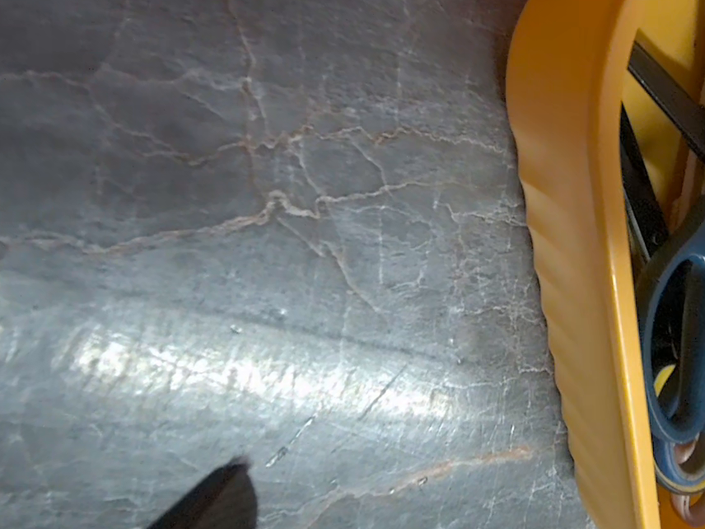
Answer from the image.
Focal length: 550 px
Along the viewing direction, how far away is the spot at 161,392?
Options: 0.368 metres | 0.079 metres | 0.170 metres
0.170 metres
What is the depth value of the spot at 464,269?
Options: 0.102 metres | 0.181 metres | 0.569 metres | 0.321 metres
0.181 metres
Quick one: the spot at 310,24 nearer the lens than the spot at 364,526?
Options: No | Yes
Yes
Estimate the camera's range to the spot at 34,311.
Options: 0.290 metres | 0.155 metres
0.155 metres
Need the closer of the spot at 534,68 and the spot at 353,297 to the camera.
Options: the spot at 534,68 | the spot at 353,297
the spot at 534,68
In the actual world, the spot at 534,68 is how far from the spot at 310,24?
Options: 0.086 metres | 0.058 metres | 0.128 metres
0.058 metres
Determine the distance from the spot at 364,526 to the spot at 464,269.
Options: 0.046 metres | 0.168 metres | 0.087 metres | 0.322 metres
0.087 metres
